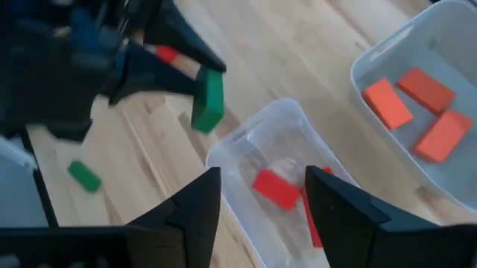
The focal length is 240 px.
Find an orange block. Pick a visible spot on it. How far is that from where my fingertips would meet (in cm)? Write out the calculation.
Where the fingertips would meet: at (266, 175), depth ≈ 10.9 cm
Orange block: at (380, 96), depth ≈ 30.3 cm
Ahead = object depth − fingertip depth = 30.3 − 10.9 = 19.4 cm
Right of the fingertips ≈ 16.3 cm
Down from the fingertips ≈ -6.7 cm
Total distance = √(ahead² + right² + down²) = √(19.4² + 16.3² + (-6.7)²) = 26.2 cm
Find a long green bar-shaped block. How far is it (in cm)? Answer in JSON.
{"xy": [82, 173], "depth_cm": 45.0}
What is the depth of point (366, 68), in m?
0.32
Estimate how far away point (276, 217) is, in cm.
34.5
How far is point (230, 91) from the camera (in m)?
0.40
